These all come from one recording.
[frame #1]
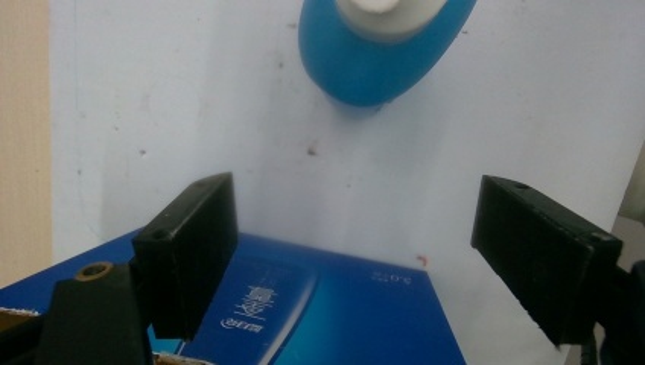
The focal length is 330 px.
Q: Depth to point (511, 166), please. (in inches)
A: 10.5 in
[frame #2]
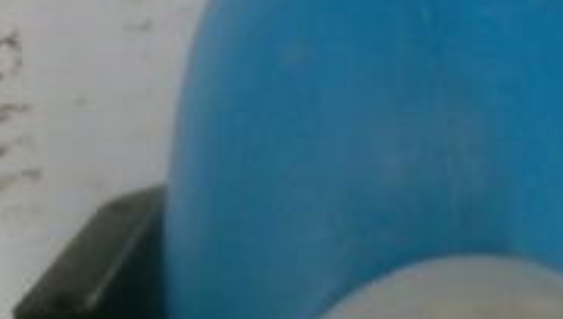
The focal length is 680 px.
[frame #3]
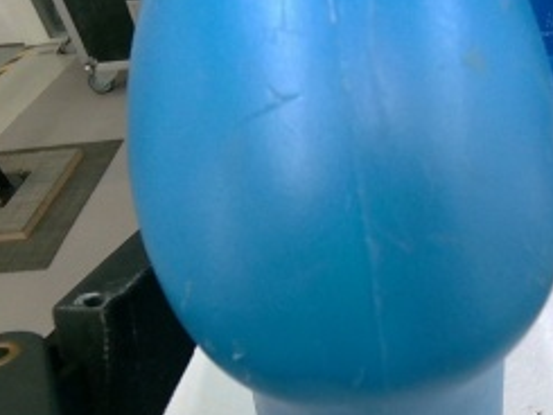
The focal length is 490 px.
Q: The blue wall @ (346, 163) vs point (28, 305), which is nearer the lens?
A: The blue wall @ (346, 163)
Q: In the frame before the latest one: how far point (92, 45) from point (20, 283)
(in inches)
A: 3.3 in
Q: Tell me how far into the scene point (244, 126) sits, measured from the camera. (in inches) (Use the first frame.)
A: 11.2 in
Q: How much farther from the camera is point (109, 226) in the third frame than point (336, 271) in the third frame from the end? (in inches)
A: 45.9 in
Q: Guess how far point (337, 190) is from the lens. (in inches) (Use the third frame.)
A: 1.8 in
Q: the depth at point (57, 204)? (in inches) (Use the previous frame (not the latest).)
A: 9.0 in
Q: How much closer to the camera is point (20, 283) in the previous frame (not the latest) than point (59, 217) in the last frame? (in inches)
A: 49.7 in
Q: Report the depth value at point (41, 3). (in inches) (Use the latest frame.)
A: 101.7 in
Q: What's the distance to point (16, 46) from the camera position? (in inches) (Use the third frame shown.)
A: 108.2 in
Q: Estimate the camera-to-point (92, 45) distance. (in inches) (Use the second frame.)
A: 8.6 in
